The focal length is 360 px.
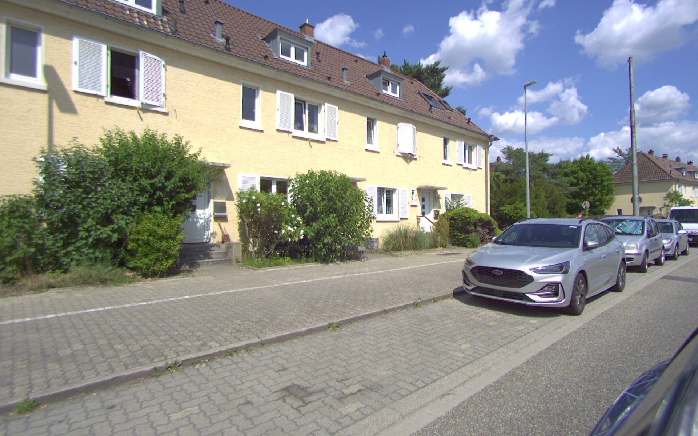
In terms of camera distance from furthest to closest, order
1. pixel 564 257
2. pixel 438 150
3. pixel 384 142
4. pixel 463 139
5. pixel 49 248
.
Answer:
pixel 463 139 > pixel 438 150 > pixel 384 142 > pixel 49 248 > pixel 564 257

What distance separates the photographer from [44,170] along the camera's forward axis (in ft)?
24.2

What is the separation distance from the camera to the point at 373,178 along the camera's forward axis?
51.0 feet

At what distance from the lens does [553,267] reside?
5.35 metres

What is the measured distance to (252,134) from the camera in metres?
11.9

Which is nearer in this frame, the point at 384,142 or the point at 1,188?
the point at 1,188

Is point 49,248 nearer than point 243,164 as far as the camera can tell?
Yes

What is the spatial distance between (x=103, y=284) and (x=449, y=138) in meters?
16.9

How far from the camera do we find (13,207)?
21.5ft

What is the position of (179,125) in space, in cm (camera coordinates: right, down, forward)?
(-478, -247, 1044)

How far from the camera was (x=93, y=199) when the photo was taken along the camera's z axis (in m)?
7.07

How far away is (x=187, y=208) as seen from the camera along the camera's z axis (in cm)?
898

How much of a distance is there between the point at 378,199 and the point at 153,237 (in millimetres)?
9723

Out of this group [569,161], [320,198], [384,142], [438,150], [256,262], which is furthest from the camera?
[569,161]

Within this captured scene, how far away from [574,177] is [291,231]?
5238cm

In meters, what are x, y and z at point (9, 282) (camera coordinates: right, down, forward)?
(-5.95, 1.18, 6.43)

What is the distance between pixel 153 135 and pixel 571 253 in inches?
389

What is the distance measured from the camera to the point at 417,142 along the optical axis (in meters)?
17.5

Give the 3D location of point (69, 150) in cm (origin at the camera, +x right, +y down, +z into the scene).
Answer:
(-557, -124, 732)

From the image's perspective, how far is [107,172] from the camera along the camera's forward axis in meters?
8.27

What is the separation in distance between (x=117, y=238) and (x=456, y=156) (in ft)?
54.2

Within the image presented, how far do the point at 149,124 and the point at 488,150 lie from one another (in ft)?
60.3

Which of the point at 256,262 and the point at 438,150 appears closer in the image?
the point at 256,262
